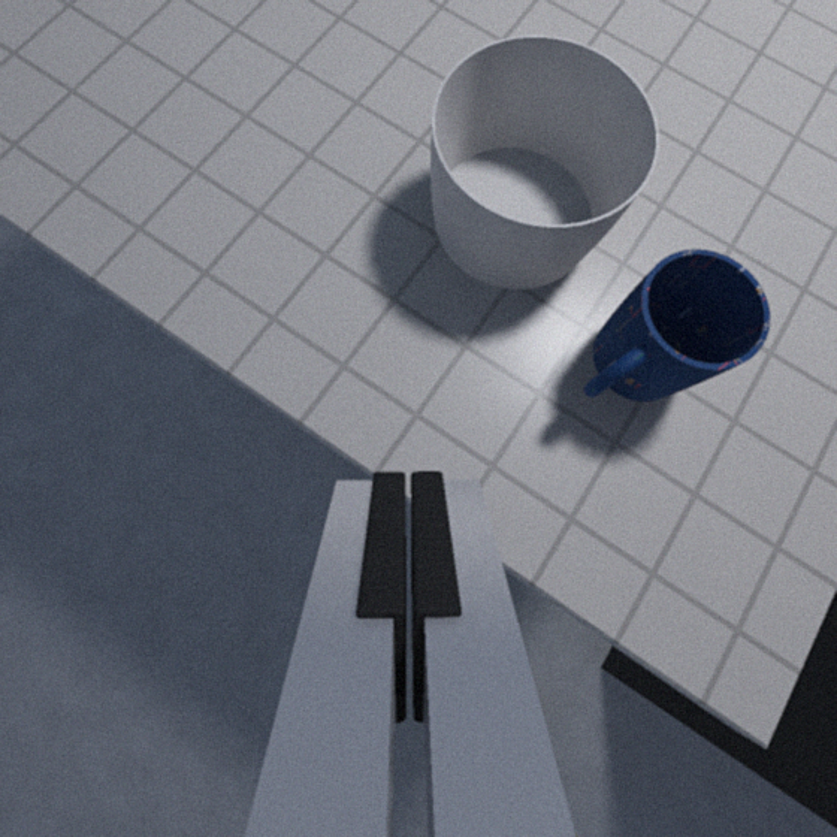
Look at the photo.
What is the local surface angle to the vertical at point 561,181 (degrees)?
Approximately 90°
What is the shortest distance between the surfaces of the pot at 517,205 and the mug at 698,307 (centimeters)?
Approximately 3.6 cm
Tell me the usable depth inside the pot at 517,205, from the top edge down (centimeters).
Approximately 8.0 cm
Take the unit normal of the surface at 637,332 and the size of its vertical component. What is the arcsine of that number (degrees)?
Approximately 1°
